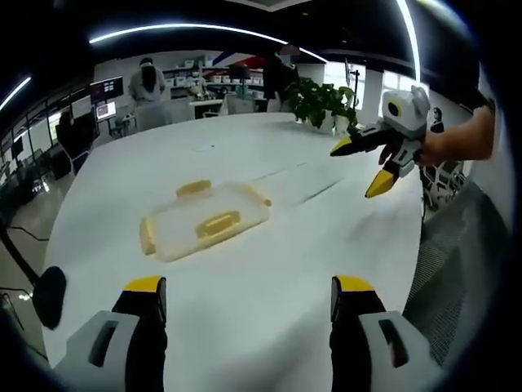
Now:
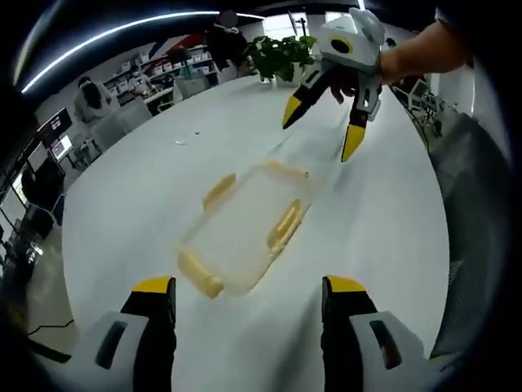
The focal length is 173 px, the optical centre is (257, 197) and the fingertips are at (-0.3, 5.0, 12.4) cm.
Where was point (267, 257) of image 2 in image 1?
[195, 246]
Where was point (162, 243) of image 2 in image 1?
[138, 211]
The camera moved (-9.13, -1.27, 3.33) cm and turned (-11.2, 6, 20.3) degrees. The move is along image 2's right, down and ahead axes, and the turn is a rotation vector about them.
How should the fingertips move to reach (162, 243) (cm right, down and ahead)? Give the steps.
Same point in image 1: (138, 211)
Lens distortion: too large to triangulate
Estimated depth ≈ 20.9 cm
Right of the camera ≈ -13.3 cm
Down from the camera ≈ 6.4 cm
Offset = (right, down, depth) − fingertips = (-13.3, 6.4, 20.9) − (-0.3, 5.0, 12.4) = (-13.0, 1.4, 8.5) cm
Would the fingertips close on that exact spot? no
